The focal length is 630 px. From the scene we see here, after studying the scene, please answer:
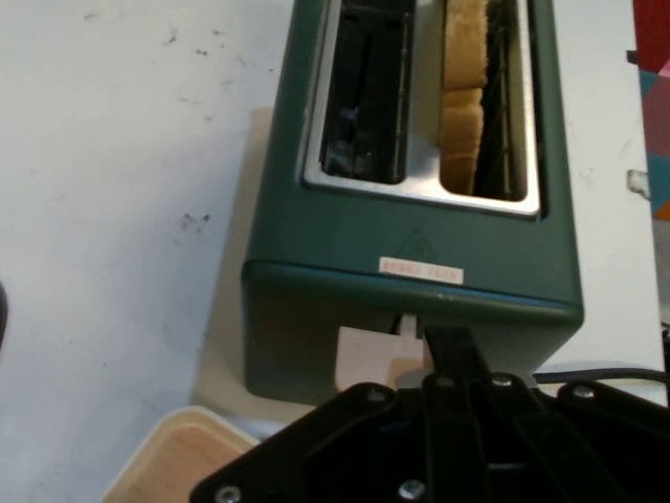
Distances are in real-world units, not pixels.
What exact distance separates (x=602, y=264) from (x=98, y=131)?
1.162 feet

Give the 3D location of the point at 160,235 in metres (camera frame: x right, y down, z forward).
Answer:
(-0.112, -0.010, 0.406)

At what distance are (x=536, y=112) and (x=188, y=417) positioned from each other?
0.760ft

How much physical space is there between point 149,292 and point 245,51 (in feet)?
0.694

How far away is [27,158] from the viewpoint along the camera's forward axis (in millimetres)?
424

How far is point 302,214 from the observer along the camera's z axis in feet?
0.777

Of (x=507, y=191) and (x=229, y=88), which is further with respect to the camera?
(x=229, y=88)

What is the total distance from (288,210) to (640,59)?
0.799 m

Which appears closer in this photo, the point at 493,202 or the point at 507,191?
the point at 493,202

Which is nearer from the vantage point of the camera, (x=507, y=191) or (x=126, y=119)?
(x=507, y=191)

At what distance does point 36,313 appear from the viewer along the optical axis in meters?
0.372

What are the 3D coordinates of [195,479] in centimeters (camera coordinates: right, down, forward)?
(-7.3, 11.9, 33.2)

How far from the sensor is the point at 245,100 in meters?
0.467

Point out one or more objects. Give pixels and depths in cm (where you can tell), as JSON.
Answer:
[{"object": "lever", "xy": [366, 362]}, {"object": "toast", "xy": [466, 94], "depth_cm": 24.0}]

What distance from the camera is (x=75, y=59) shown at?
46.9cm

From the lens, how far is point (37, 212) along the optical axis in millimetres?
405

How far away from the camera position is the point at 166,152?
43.7 cm

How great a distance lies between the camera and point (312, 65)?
0.277 meters
